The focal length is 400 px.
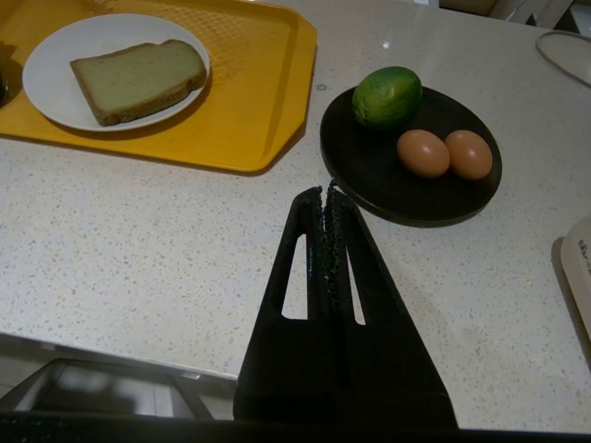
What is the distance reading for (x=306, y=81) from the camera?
0.455 m

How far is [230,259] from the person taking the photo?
0.363m

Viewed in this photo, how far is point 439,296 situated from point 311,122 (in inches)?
9.31

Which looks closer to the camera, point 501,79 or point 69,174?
point 69,174

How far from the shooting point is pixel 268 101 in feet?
1.546

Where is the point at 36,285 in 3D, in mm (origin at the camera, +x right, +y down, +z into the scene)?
(-221, 54, 329)

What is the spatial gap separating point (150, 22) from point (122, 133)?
0.576ft

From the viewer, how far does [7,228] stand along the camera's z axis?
352mm

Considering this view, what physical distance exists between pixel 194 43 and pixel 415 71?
289mm

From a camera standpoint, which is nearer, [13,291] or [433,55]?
[13,291]

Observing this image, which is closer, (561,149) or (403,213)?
(403,213)

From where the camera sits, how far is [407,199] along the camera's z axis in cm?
40.8

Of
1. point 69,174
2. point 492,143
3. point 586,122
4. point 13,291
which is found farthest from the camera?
point 586,122

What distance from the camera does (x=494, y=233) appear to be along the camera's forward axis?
0.412 m

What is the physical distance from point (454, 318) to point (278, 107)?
0.286 meters

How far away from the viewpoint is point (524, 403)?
1.071 ft

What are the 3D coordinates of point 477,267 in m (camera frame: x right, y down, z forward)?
(0.175, 0.044, 0.388)

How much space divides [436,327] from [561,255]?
0.148m

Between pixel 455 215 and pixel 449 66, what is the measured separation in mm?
262

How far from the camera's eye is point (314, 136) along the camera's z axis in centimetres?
45.4

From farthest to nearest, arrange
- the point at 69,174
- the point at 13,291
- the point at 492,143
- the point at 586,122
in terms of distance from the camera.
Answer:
the point at 586,122 → the point at 492,143 → the point at 69,174 → the point at 13,291

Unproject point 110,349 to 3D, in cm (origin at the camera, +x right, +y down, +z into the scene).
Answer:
(-14.7, 10.2, 31.0)

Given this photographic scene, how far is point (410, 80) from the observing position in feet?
1.363
